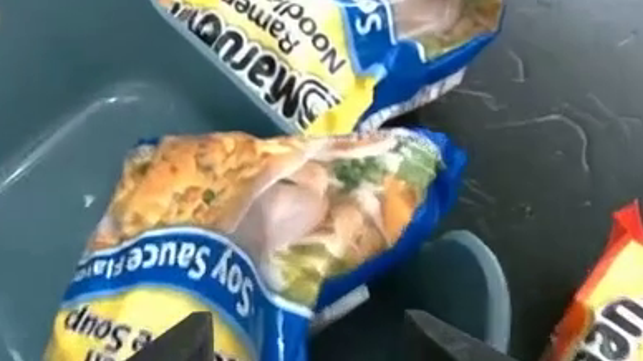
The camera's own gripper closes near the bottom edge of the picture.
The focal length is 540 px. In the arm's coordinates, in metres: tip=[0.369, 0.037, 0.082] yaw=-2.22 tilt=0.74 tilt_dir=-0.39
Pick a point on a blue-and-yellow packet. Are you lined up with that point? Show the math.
Blue-and-yellow packet: pixel (237, 269)
Going straight down, the gripper lands at: (320, 341)
Offset right in the picture ≈ -0.021 m
Offset up in the picture ≈ 0.021 m
Picture right, in the arm's axes = (cos(yaw), sin(yaw)) = (cos(-2.22), sin(-2.22)) = (-0.605, -0.797)
Picture up, in the arm's axes = (-sin(yaw), cos(yaw)) = (0.797, -0.605)
Move = offset right * picture right + offset up * picture up = -0.021 * (-0.605, -0.797) + 0.021 * (0.797, -0.605) = (0.029, 0.004) m
Goal = tip + move = (0.369, 0.037) + (0.029, 0.004) = (0.398, 0.041) m
Distance to move = sqrt(0.029^2 + 0.004^2) = 0.029 m
Lined up (within 0.02 m)? 0.029 >= 0.02, so no
